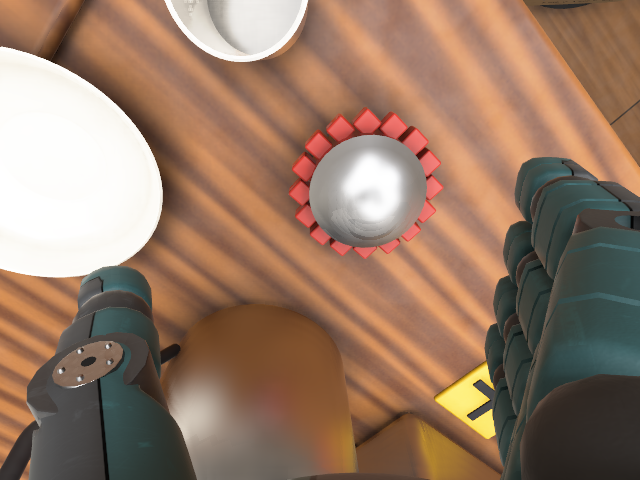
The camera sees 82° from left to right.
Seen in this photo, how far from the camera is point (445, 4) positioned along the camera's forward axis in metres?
0.28

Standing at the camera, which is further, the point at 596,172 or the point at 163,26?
the point at 596,172

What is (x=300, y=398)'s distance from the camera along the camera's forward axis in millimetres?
287

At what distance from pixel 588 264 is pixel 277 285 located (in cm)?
32.6

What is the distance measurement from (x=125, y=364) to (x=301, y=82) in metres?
0.25

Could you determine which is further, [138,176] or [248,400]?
[138,176]

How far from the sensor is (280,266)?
0.37 metres

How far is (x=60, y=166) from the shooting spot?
0.31m

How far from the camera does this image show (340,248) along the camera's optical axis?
0.31 meters

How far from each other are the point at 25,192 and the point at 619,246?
0.39m

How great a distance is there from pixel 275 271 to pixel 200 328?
0.307ft

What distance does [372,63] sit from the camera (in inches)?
11.49

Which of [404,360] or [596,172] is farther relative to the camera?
[404,360]

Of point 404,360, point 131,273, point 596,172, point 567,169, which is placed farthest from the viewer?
point 404,360

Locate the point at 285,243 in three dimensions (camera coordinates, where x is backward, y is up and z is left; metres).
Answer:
(-0.358, -0.003, 0.034)

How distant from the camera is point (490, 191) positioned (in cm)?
34.0

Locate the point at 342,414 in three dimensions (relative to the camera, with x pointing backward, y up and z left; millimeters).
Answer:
(-317, -150, -19)

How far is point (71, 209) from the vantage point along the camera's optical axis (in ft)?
1.07

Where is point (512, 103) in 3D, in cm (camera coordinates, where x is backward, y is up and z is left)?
(-30.7, 11.4, -16.1)

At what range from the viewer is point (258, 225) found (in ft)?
1.15

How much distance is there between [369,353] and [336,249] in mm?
169

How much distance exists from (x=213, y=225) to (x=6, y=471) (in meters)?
0.22

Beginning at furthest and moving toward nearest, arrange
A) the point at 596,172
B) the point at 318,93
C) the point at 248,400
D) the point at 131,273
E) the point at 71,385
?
the point at 596,172, the point at 318,93, the point at 248,400, the point at 131,273, the point at 71,385
